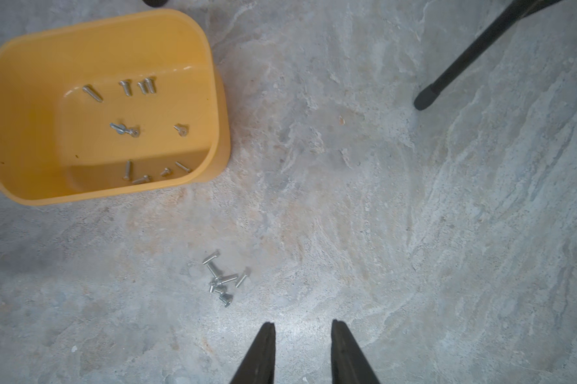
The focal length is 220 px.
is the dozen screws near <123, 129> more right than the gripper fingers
No.
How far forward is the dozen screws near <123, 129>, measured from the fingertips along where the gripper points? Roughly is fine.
9 inches.
